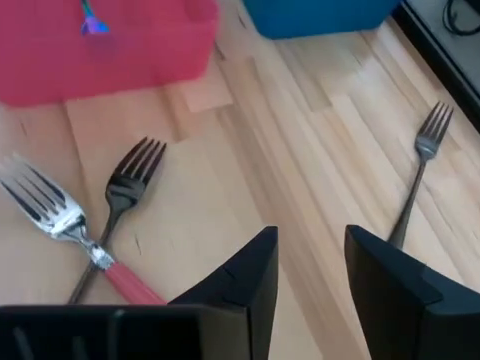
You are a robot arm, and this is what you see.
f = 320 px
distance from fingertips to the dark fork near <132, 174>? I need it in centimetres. Something like 17.9 cm.
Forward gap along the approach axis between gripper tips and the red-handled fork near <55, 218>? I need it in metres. Around 0.102 m forward.
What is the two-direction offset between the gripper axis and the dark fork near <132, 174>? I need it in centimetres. Shift 12.3 cm left and 2.3 cm down.
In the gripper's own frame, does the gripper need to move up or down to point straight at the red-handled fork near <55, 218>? Move the gripper down.
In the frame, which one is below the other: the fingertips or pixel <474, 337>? In the frame, pixel <474, 337> is below the fingertips.
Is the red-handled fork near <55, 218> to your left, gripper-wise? yes
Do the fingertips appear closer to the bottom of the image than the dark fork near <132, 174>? Yes.
